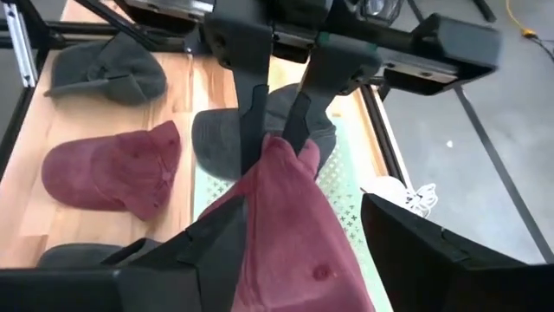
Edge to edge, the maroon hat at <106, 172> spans 13 cm.
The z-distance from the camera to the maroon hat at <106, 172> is 46 cm.
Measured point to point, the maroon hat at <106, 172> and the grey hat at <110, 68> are 27 cm apart.
